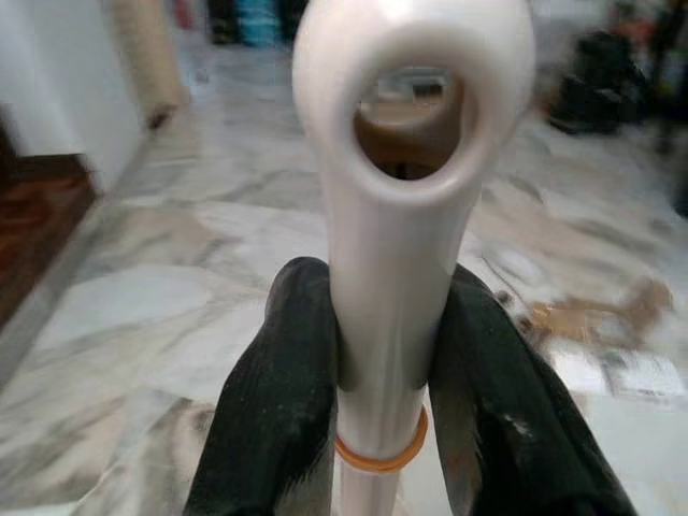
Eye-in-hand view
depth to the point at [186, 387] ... 957 millimeters
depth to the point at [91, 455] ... 849 millimeters
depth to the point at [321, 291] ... 79 millimeters
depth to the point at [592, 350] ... 998 millimeters
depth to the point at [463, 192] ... 61 millimeters
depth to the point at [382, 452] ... 105 millimeters
